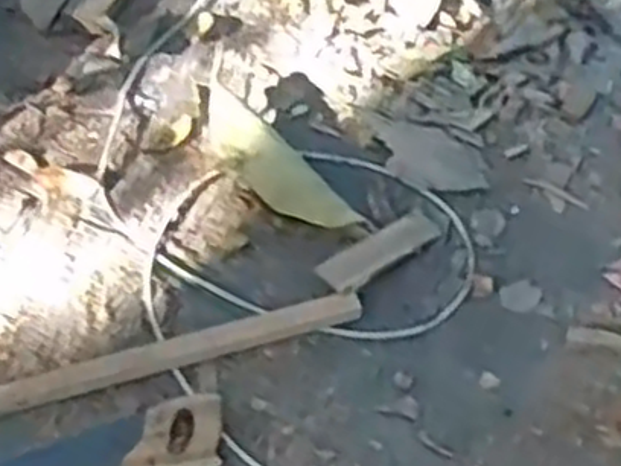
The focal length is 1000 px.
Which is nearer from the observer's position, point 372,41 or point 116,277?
point 116,277

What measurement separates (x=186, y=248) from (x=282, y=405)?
0.337 metres

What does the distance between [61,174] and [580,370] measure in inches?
37.55

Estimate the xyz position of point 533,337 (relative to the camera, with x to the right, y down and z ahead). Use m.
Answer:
(0.359, 0.169, 1.653)

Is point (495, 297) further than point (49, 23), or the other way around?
point (49, 23)

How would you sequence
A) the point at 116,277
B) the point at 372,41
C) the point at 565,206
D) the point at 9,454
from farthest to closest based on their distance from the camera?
1. the point at 372,41
2. the point at 565,206
3. the point at 116,277
4. the point at 9,454

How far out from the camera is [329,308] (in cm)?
165.5

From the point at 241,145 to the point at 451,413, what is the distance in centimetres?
59.8

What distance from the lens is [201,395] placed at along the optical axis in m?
1.553

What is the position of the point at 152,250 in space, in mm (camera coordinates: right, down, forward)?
(-277, 31, 1734)

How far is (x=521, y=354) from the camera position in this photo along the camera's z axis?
164.0cm

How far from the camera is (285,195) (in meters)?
1.766

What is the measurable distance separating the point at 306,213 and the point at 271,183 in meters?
0.088

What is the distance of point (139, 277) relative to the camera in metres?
1.685

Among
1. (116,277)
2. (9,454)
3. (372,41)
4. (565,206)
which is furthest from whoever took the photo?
(372,41)

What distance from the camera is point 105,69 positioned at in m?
1.950

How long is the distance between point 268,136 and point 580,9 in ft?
2.432

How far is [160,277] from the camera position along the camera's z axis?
1689mm

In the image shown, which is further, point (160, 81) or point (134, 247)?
point (160, 81)

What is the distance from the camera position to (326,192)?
1749mm

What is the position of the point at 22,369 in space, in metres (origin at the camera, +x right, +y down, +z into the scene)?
(-0.458, 0.216, 1.557)

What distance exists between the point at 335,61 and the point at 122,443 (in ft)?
2.923

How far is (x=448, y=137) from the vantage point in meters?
1.905
